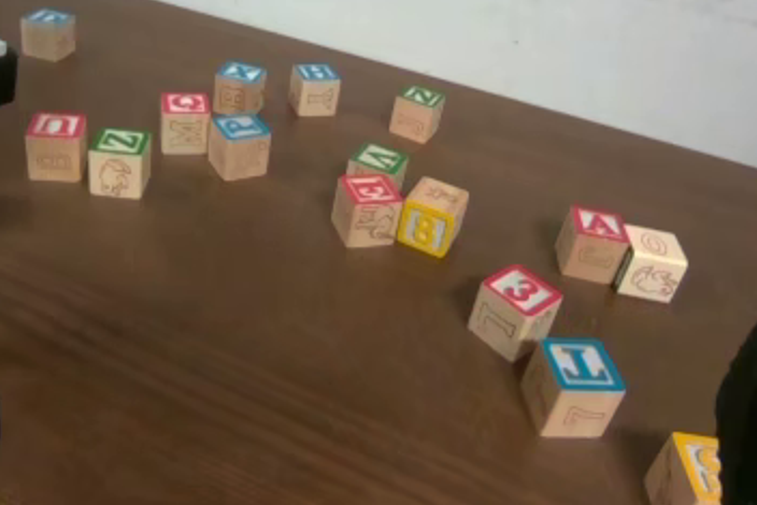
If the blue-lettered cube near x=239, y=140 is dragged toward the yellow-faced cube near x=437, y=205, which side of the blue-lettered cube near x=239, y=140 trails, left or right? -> left
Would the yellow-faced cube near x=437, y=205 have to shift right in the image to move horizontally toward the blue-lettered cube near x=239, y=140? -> no
